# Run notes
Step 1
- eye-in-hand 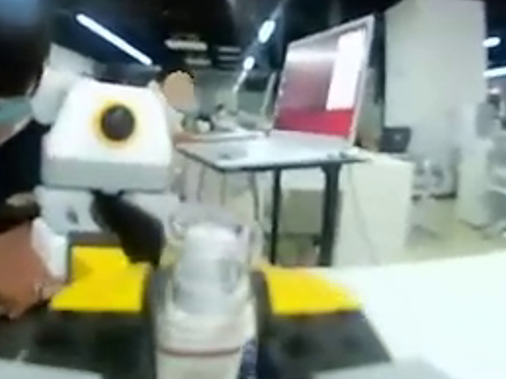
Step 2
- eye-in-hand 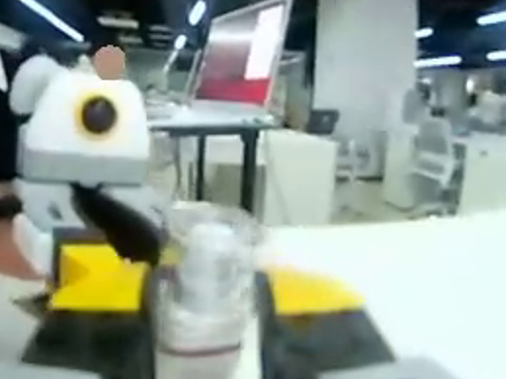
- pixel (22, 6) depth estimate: 4871 millimetres
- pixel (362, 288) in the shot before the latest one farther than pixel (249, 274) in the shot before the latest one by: 453 millimetres
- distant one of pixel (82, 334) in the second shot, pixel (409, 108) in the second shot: pixel (409, 108) in the second shot
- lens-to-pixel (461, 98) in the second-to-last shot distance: 4353 millimetres
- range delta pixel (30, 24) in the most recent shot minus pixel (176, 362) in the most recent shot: 4879 millimetres
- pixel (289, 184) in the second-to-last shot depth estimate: 2139 millimetres
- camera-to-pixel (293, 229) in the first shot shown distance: 2228 millimetres
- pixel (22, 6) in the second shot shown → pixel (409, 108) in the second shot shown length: 5381 millimetres
